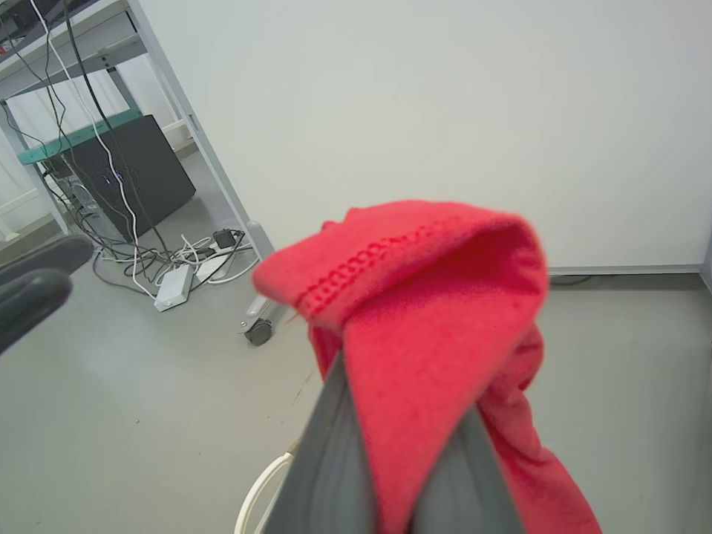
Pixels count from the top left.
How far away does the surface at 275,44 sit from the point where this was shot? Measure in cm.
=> 63.3 cm
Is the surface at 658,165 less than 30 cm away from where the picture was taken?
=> no
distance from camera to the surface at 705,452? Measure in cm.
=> 43.1 cm
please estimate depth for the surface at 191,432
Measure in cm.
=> 77.6 cm
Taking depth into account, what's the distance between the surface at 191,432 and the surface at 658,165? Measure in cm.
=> 98.9 cm
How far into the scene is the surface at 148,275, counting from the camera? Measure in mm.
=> 1482 mm
